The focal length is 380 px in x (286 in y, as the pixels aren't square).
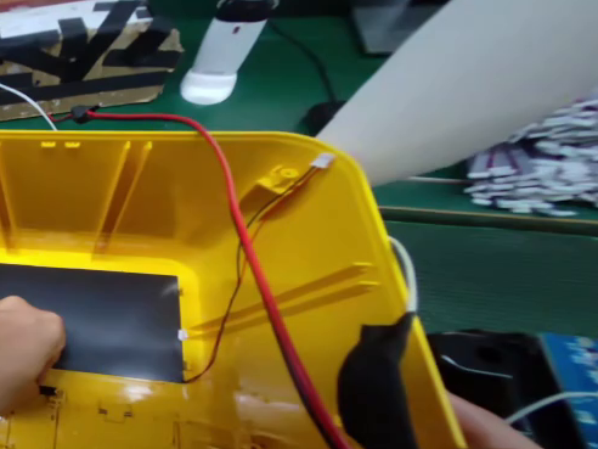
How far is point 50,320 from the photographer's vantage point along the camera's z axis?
0.181 metres

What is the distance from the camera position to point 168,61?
1.280ft

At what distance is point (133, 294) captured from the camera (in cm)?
60.1

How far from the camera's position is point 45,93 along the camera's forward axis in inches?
13.59

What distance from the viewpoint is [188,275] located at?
0.329 meters

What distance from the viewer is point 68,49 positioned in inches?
12.47
